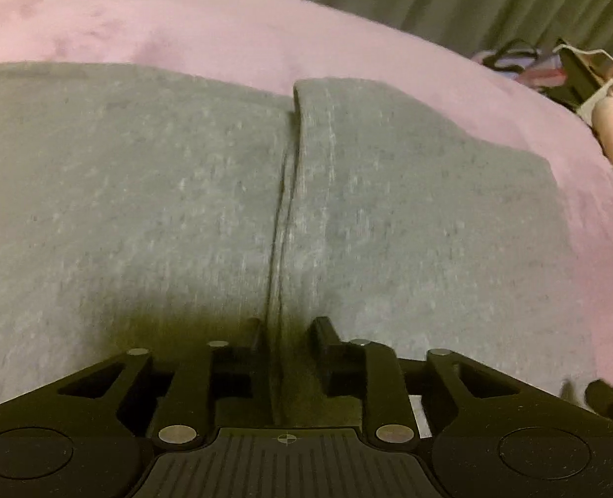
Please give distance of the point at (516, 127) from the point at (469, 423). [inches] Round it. It comes to 17 inches.
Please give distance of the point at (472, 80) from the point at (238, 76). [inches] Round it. It comes to 13 inches.
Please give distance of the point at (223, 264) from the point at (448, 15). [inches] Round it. It comes to 49 inches.
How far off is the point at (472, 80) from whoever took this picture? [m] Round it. About 0.41 metres from the camera.
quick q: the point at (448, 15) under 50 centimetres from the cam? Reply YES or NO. NO.
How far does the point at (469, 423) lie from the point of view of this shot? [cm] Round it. It's 6 centimetres away.
